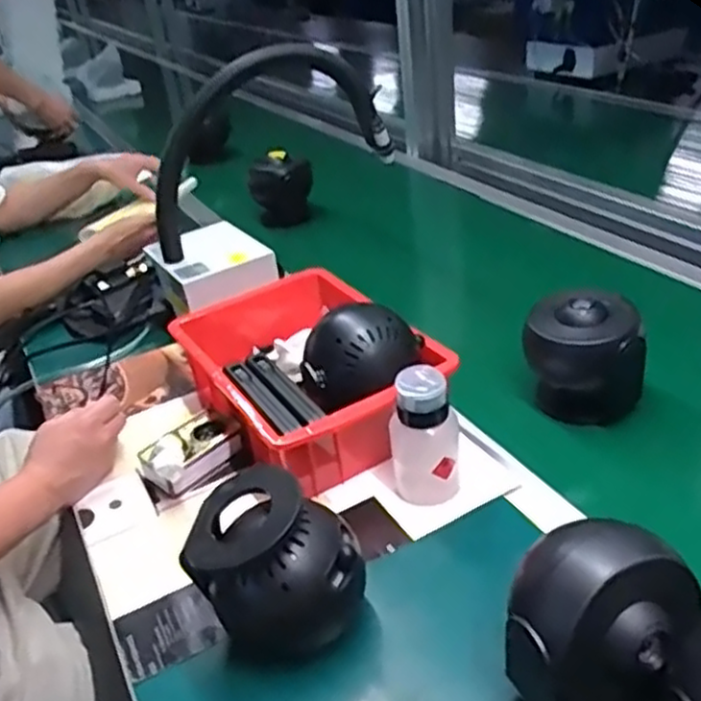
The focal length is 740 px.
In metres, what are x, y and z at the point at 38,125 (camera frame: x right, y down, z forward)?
(-0.620, -0.448, 1.465)

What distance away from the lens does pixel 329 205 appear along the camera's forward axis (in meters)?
1.259

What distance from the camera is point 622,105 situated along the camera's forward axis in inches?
61.57

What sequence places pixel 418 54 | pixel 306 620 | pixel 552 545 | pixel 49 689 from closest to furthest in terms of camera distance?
pixel 552 545, pixel 306 620, pixel 49 689, pixel 418 54

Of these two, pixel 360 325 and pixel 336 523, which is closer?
pixel 336 523

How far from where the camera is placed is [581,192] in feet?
4.075

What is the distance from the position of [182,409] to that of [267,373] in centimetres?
15.8

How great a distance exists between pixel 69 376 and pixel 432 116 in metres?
0.791

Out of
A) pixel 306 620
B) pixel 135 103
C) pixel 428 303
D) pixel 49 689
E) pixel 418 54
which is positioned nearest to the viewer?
pixel 306 620

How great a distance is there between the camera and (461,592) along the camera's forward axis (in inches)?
22.63

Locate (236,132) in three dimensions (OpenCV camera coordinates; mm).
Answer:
(-220, -422, 1422)

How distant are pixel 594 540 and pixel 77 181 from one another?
3.637ft

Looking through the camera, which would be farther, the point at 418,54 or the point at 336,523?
the point at 418,54

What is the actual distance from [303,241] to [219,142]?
293mm

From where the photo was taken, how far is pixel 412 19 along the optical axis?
3.874 feet

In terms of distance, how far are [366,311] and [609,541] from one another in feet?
1.054

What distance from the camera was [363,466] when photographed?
0.695 meters

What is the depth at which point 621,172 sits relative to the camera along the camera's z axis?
1654 millimetres

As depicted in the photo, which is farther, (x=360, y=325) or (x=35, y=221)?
(x=35, y=221)

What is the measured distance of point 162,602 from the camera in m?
0.602

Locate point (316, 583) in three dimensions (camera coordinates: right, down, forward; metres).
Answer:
(-0.024, 0.161, 0.510)

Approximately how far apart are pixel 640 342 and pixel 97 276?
712mm

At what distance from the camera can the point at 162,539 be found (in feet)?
2.225
